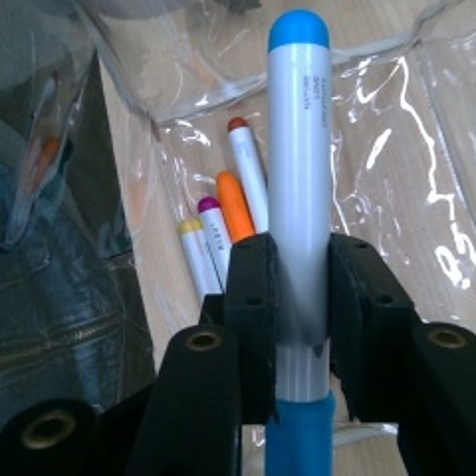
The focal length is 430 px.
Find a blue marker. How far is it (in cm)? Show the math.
Location: (290, 125)
Edge pixels: (276, 242), (328, 242)
Size in the image = 328 - 276 = 52 px
Physical size ≈ 1.2 cm
Depth = focal length · physical size / size in the image = 430 · 1.2 / 52 = 9.9 cm
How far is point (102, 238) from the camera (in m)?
0.310
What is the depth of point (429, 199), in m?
0.295
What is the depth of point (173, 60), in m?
0.301
